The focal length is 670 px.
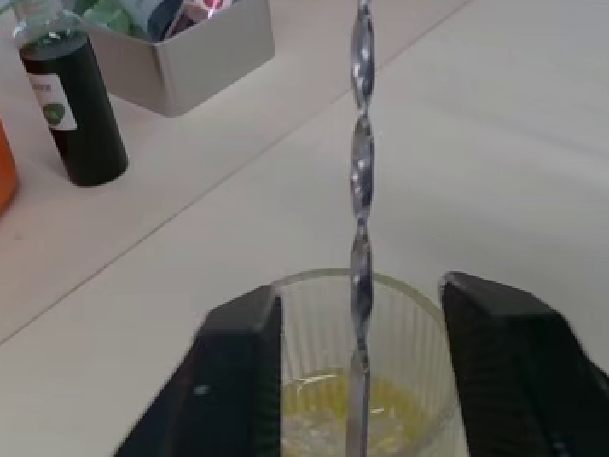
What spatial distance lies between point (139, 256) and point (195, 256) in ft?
0.10

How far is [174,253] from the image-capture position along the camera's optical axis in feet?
1.16

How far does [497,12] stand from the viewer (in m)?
0.52

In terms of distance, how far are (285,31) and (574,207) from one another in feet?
0.93

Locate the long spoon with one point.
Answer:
[357,174]

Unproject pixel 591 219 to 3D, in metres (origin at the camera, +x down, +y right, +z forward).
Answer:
(-0.005, 0.143, 0.337)

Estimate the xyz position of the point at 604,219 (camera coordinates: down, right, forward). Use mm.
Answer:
(-5, 149, 336)

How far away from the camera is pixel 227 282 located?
33.3cm

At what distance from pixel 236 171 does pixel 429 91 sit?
0.467 ft

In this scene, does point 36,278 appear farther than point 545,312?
Yes

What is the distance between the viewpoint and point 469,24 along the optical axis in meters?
0.51

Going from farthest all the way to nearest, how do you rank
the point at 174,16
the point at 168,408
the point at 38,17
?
1. the point at 174,16
2. the point at 38,17
3. the point at 168,408

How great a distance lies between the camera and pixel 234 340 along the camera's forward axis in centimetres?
7.6

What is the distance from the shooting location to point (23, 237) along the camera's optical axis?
1.235 feet

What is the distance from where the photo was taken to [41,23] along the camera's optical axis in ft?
1.13

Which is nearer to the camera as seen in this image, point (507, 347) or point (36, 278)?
point (507, 347)

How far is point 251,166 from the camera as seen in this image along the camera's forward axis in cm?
40.6

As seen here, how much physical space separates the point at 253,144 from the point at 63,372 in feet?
0.61
